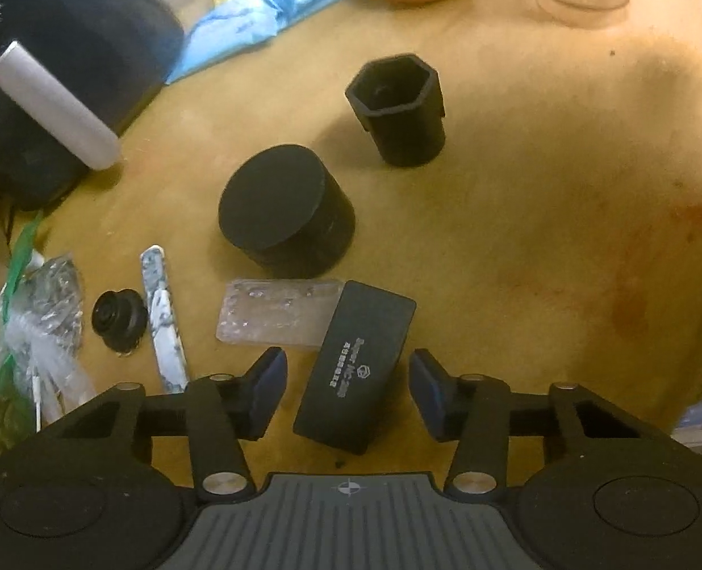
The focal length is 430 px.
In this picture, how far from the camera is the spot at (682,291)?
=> 14.8 cm
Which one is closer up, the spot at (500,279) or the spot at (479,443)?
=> the spot at (479,443)
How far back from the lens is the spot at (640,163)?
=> 17.4 cm
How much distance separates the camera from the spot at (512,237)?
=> 18.7 cm
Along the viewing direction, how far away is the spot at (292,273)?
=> 20.5 cm
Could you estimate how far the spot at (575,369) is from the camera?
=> 15.7 cm
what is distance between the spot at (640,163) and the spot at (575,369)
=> 11.3 cm
